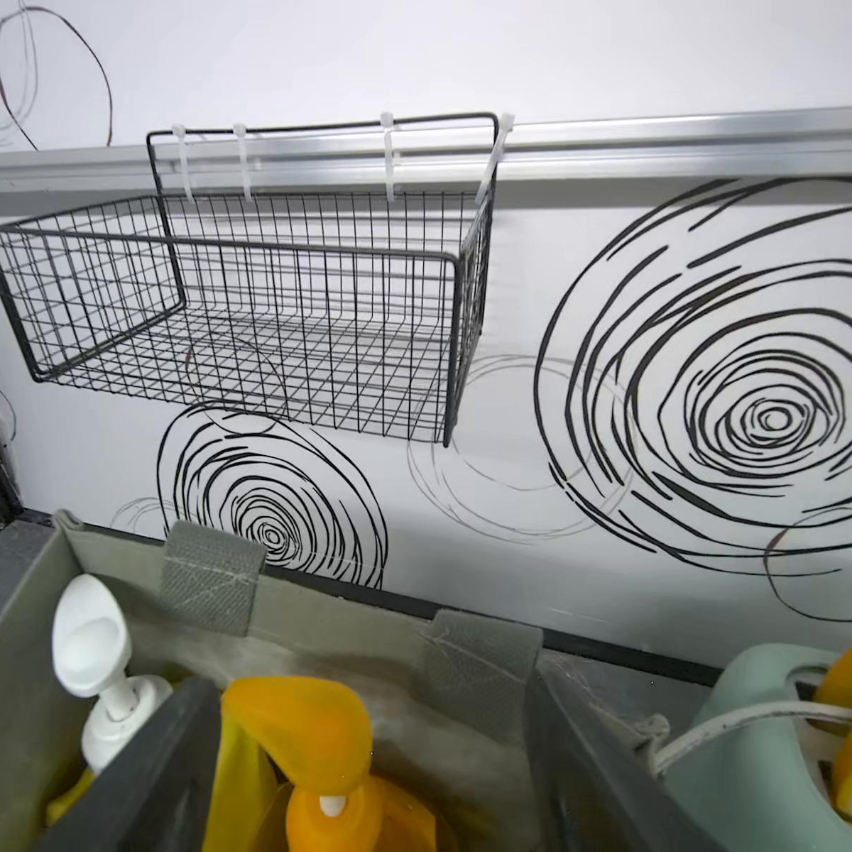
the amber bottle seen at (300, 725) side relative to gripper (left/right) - Left.
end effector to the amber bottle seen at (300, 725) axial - 3.3 centimetres.
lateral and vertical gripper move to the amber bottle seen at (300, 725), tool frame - Left: 2.3 centimetres, then down: 6.0 centimetres.
